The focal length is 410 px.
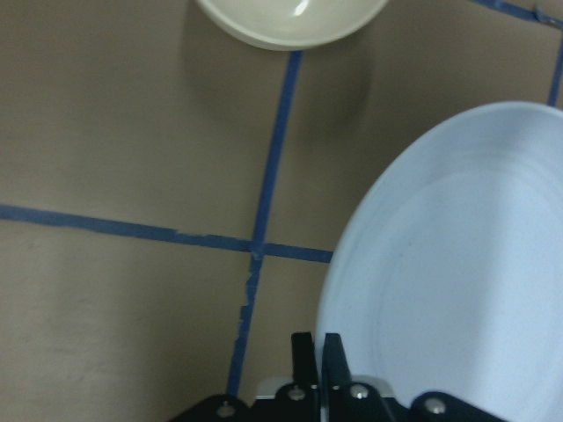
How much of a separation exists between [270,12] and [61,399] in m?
0.332

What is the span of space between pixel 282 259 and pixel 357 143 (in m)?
0.115

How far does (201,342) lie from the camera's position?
1.091 feet

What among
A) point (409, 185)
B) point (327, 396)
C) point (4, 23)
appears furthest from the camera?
point (4, 23)

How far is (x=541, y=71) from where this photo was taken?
1.226 ft

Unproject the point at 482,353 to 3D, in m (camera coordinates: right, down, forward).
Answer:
(0.098, 0.073, 0.207)

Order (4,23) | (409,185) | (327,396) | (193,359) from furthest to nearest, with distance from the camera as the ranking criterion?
(193,359) → (4,23) → (409,185) → (327,396)

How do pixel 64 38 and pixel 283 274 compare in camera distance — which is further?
pixel 283 274

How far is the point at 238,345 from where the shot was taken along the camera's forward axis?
13.36 inches

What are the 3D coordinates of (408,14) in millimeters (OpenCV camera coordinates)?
(99, -161, 338)

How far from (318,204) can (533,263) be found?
16.9 cm

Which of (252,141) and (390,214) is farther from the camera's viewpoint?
(252,141)

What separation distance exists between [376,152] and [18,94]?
0.271 m

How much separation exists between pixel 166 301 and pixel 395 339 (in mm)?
195

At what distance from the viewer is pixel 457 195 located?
0.196 metres

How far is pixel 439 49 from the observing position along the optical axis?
348mm

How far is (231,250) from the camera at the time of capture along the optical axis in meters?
0.330

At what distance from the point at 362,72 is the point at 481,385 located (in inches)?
9.51

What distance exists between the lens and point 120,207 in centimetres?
30.8

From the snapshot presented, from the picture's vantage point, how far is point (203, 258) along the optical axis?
0.325 meters

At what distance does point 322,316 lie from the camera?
6.54 inches

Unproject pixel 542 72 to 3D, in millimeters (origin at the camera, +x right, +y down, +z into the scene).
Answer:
(232, -125, 374)
